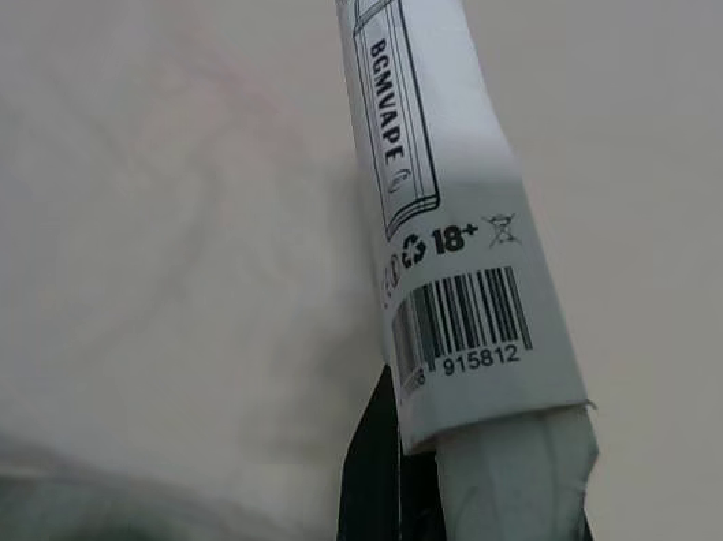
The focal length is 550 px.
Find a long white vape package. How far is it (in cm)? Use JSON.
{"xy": [489, 390], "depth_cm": 6.1}
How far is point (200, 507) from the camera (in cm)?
28.0
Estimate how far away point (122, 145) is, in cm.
36.1
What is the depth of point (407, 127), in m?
0.083
